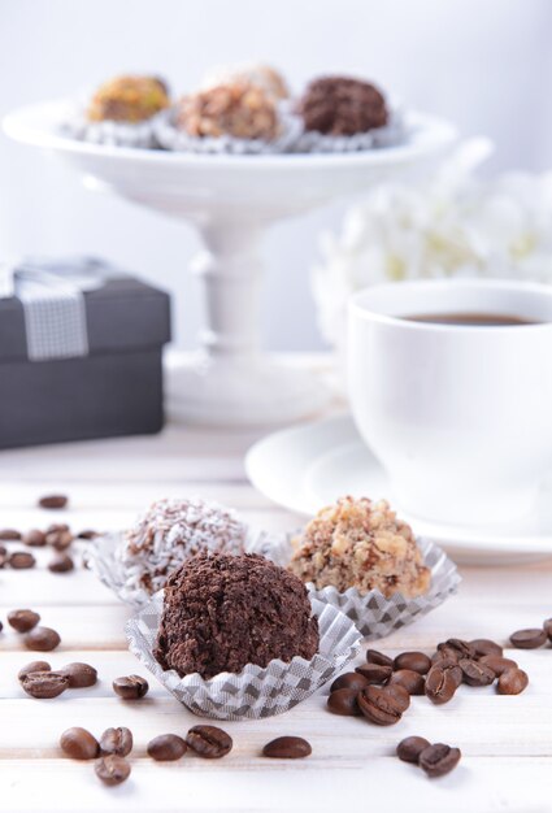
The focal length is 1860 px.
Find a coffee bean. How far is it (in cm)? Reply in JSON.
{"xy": [379, 705], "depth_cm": 40.2}
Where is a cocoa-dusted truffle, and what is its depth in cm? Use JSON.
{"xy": [233, 616], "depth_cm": 40.0}
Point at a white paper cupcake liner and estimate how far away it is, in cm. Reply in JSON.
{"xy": [252, 679], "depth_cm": 39.4}
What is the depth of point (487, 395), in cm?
48.1
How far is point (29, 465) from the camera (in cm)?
57.2
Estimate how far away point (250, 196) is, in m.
0.568
